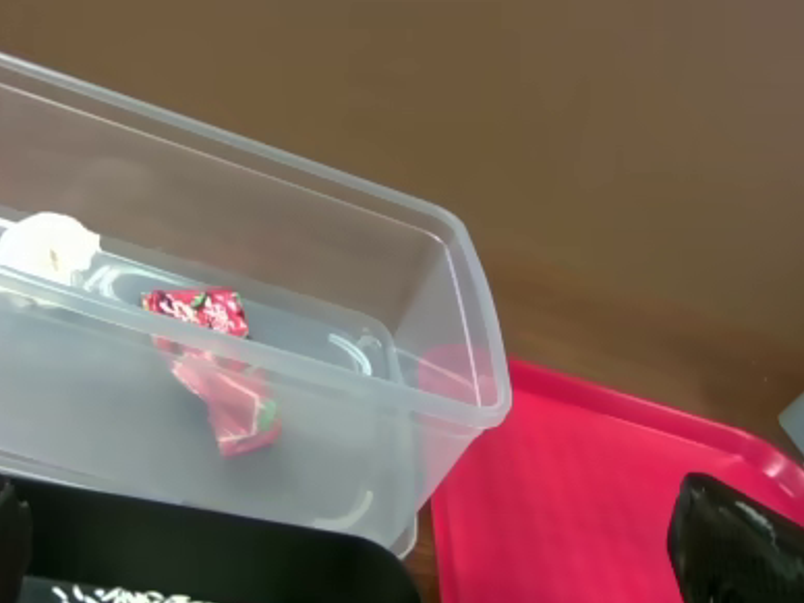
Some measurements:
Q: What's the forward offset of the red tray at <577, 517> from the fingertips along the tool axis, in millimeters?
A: 201 millimeters
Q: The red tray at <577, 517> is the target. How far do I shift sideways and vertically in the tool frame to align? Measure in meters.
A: Right by 0.13 meters, then down by 0.21 meters
